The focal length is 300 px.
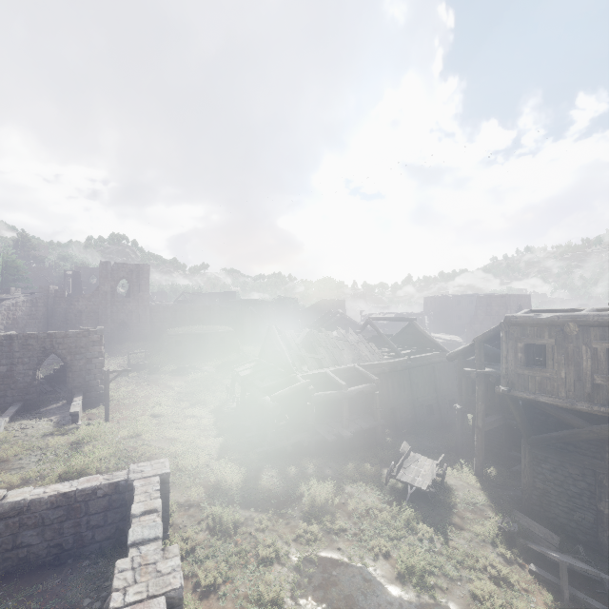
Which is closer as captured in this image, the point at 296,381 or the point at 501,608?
the point at 501,608

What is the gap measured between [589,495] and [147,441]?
20.3 m

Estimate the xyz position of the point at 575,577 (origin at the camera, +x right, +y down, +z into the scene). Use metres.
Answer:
(9.15, 9.21, 10.29)

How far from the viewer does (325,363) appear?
2180 cm

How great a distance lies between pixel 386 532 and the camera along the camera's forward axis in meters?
11.6

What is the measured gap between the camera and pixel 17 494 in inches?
369

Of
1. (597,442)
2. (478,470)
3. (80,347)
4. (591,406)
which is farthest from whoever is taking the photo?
(80,347)

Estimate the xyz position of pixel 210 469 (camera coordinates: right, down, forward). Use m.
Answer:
(-4.46, 7.85, 14.48)

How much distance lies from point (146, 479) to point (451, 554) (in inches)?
431

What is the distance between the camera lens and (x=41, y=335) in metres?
21.2

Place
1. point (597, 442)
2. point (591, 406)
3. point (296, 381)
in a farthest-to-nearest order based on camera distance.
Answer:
point (296, 381) → point (597, 442) → point (591, 406)

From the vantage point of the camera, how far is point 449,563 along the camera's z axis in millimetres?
10477

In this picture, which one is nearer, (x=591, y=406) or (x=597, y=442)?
(x=591, y=406)

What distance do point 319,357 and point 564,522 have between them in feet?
47.6

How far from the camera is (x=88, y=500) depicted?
32.3 ft

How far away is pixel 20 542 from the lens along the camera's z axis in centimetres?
907

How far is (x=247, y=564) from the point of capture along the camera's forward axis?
32.3 feet

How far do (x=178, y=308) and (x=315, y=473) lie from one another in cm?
3713

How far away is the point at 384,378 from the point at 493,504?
976cm

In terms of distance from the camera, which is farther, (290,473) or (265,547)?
(290,473)

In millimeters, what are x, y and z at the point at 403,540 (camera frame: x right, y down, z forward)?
(3710, 8821, 11359)

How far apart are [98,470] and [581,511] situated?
66.8 ft

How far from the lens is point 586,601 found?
30.1ft
